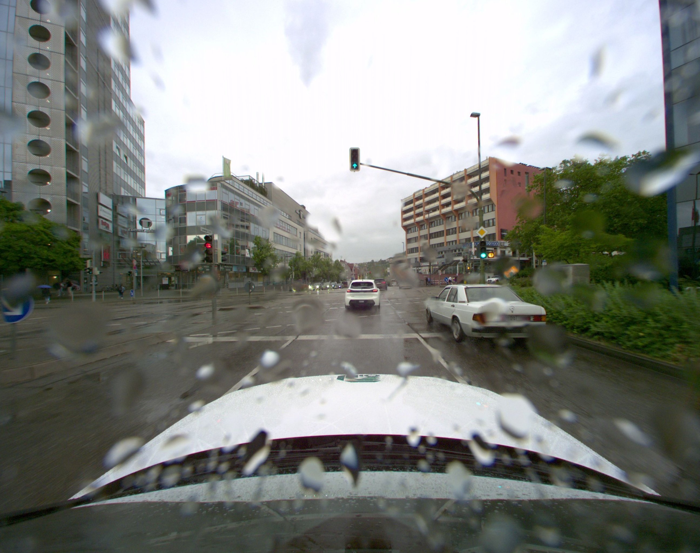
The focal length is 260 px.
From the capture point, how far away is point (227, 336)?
23.3ft

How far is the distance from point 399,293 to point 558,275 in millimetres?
15588

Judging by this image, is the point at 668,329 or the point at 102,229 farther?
the point at 102,229

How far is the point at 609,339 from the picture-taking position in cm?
546

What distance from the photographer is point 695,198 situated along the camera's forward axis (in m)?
11.9

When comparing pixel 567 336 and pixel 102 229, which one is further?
pixel 102 229

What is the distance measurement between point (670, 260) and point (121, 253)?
63.3 m

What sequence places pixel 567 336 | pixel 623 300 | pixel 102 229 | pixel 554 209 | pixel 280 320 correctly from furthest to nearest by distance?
pixel 102 229
pixel 554 209
pixel 280 320
pixel 567 336
pixel 623 300

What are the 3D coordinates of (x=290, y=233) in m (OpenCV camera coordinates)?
(-16.67, -10.51, 68.18)

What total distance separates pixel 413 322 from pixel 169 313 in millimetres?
11555

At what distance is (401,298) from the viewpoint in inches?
746

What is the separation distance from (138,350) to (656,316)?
10.2m

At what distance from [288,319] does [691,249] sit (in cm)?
1837

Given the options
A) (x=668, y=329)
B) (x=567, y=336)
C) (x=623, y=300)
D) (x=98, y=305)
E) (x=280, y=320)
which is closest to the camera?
(x=668, y=329)

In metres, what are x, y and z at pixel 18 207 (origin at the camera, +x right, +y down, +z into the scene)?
(-34.77, -6.86, 27.10)

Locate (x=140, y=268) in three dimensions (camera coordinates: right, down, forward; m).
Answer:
(-26.52, -0.80, 32.36)

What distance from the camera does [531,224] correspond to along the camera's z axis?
3051 cm

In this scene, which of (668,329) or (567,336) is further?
(567,336)

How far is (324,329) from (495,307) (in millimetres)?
4642

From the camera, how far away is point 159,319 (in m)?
10.7

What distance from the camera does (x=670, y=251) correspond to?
41.3 feet

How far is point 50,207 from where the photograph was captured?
1334 inches

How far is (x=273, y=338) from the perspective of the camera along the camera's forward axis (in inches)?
271
